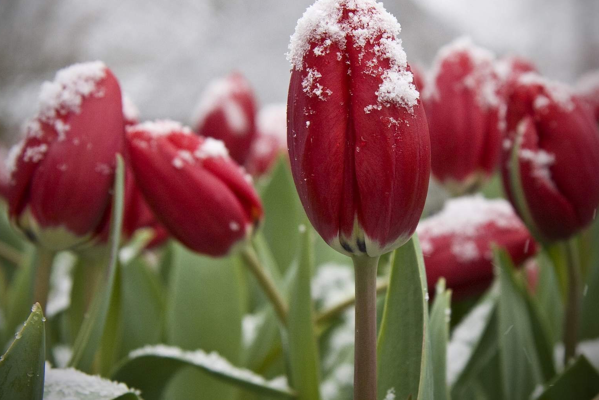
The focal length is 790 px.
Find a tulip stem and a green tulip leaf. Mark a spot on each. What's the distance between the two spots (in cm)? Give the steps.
Tulip stem: at (571, 300), depth ≈ 26.3 cm
Green tulip leaf: at (106, 288), depth ≈ 22.8 cm
Offset in the image plane ≈ 14.7 cm
Depth offset = 26.3 − 22.8 = 3.5 cm
Distance = √(offset in the image plane² + depth offset²) = √(14.7² + 3.5²) = 15.1 cm
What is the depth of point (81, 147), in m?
0.232
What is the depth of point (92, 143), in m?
0.233
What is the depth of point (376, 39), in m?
0.183
